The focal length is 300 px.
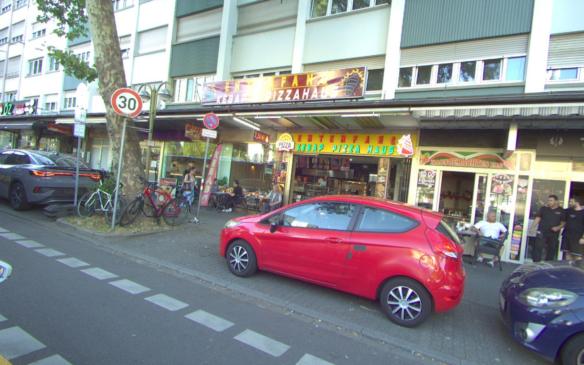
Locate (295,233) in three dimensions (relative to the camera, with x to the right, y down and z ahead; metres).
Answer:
(0.03, 0.60, 4.33)

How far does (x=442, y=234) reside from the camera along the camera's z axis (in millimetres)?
3668

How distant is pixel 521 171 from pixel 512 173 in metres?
0.20

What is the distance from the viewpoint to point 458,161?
848cm

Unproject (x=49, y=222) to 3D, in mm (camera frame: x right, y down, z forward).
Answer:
(-5803, 731, 7131)

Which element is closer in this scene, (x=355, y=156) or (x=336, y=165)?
(x=355, y=156)

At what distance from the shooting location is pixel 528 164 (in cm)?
770

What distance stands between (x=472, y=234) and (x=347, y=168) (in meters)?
7.04

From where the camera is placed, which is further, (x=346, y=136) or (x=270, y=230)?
(x=346, y=136)

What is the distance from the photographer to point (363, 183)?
1527 centimetres

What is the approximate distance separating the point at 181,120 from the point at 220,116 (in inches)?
125

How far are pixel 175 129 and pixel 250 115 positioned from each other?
21.4 ft

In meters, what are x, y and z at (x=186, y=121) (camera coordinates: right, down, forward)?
(-4.04, -2.53, 11.40)

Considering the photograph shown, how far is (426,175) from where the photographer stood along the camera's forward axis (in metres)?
8.87

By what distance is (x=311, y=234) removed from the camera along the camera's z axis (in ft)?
13.8

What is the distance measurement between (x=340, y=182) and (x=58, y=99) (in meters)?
19.3

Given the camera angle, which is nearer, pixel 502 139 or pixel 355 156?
pixel 502 139

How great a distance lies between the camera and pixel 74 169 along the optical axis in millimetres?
8259

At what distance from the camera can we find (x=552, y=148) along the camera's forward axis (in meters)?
7.46

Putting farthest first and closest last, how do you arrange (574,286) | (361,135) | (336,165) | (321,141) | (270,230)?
(336,165) → (321,141) → (361,135) → (270,230) → (574,286)

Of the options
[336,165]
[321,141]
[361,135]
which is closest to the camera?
[361,135]

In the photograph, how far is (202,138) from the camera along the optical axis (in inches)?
477

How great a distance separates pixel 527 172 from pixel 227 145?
35.0ft
